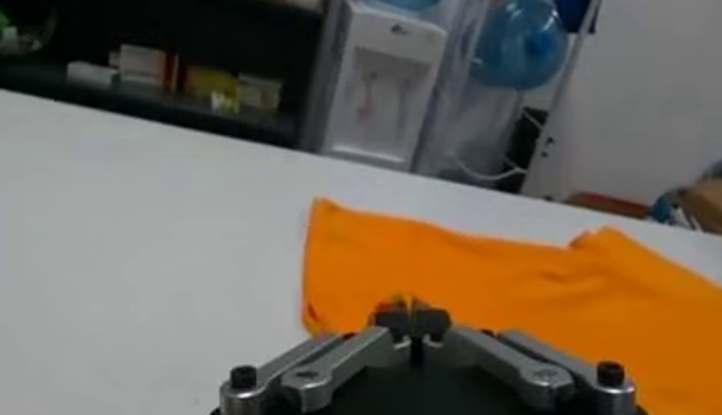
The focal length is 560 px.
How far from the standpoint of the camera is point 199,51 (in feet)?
6.27

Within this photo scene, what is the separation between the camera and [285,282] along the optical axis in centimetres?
44.4

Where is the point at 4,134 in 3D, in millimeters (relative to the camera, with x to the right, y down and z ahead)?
(-348, -72, 548)

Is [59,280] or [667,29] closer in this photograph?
[59,280]

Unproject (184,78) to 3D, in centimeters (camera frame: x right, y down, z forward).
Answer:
(-59.6, -43.8, 188.2)

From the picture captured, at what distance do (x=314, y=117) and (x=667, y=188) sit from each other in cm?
161.7

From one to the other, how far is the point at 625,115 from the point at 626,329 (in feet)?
6.42

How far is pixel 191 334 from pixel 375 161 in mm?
1430

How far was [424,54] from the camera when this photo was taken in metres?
1.63

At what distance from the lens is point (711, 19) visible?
2.05 meters

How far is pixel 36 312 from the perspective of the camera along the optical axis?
352mm

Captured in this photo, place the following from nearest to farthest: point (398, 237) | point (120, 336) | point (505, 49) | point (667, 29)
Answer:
point (120, 336) < point (398, 237) < point (505, 49) < point (667, 29)

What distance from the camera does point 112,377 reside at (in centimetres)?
32.3

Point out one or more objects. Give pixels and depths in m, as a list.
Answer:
- T-shirt [648, 333]: 0.506 m

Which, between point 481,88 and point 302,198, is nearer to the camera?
point 302,198

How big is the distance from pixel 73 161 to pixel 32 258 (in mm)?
166

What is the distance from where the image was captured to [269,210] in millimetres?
543

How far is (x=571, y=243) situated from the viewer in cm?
64.2
